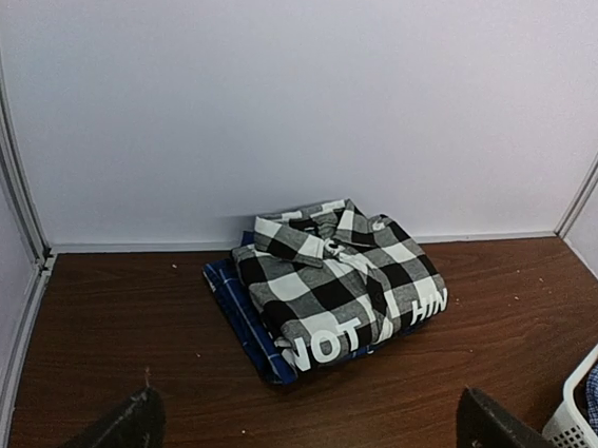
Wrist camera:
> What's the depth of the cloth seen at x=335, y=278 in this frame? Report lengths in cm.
about 42.5cm
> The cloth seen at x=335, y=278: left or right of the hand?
right
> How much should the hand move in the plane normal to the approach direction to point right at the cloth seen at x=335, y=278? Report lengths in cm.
right 3.2cm, down 14.3cm
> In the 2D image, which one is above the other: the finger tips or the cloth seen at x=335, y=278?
the cloth seen at x=335, y=278
